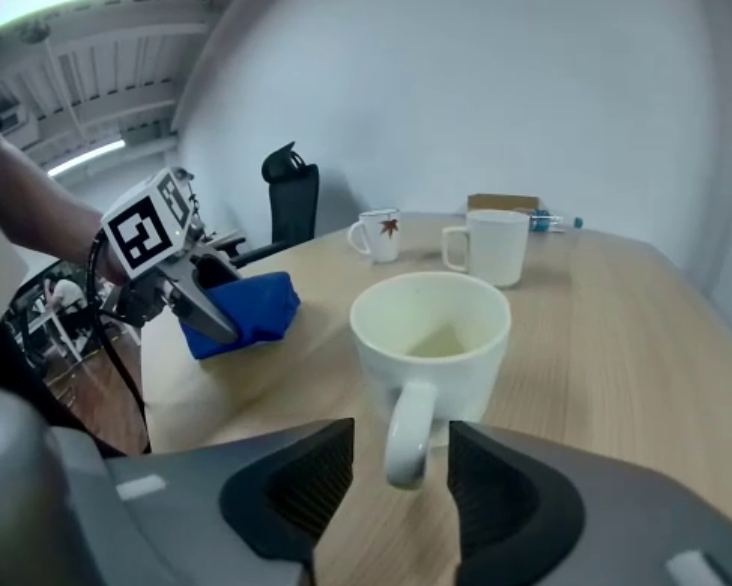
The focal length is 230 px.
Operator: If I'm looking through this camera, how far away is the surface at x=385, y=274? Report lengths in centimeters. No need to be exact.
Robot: 39 cm
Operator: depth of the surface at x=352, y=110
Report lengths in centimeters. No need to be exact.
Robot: 93 cm
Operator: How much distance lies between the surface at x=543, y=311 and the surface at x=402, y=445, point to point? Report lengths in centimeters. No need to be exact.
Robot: 24 cm
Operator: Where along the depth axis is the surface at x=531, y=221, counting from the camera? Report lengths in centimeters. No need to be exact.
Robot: 52 cm
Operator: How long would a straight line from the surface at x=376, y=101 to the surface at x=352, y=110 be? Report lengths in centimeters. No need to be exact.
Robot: 14 cm
